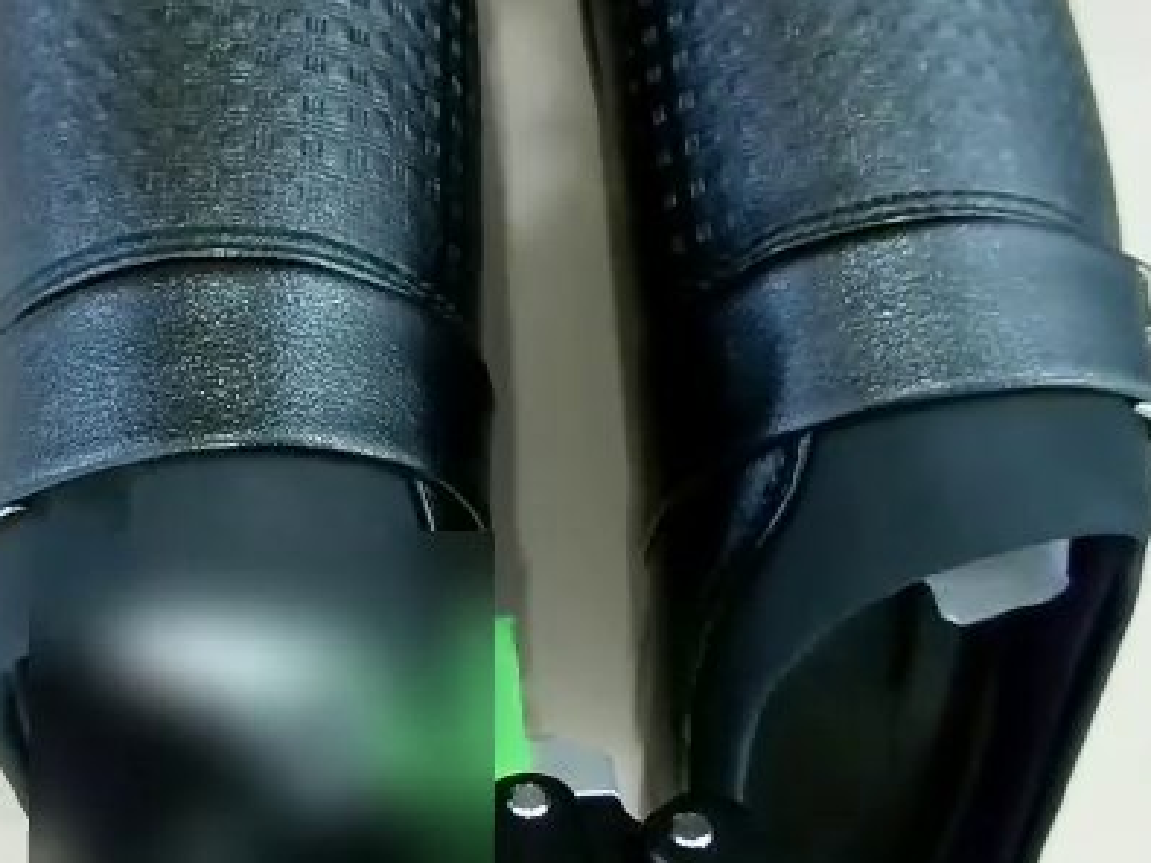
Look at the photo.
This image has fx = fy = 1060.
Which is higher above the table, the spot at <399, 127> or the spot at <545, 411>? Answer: Of the spot at <399, 127> and the spot at <545, 411>, the spot at <399, 127> is higher.
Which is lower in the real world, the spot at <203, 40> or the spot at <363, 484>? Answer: The one that's lower is the spot at <203, 40>.
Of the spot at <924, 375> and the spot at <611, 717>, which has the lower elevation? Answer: Of the spot at <924, 375> and the spot at <611, 717>, the spot at <611, 717> is lower.
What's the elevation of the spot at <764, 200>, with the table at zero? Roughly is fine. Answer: Measured up from the table, the spot at <764, 200> is at 0.07 m.
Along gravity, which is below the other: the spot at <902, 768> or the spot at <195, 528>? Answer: Of the spot at <902, 768> and the spot at <195, 528>, the spot at <902, 768> is lower.
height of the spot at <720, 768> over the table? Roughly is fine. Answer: Relative to the table, the height of the spot at <720, 768> is 0.09 m.
